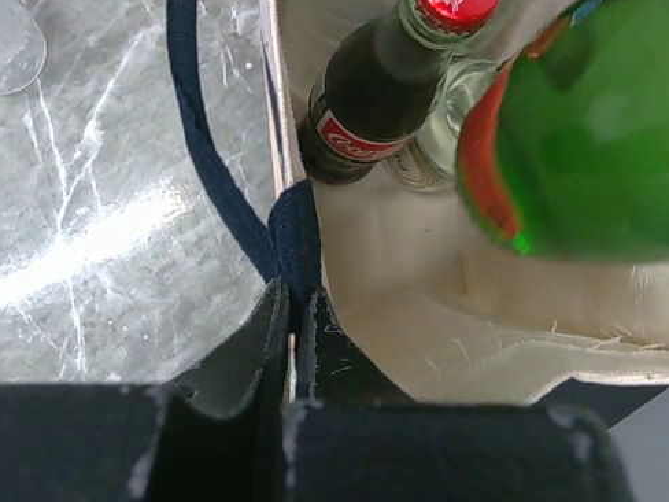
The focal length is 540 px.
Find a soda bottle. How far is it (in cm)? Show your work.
Position in the image: (373, 93)
Edges: (353, 34), (436, 87)
Span in pixels = sqrt((436 - 353)^2 + (87 - 34)^2) = 98 px
Real span ≈ 4.1 cm
Depth = focal length * real span / span in pixels = 540 * 4.1 / 98 = 22.6 cm
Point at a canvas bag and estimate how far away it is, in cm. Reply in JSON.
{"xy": [428, 285], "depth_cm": 39.4}
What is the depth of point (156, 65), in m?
0.386
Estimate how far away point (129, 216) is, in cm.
37.8
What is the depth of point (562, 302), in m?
0.266
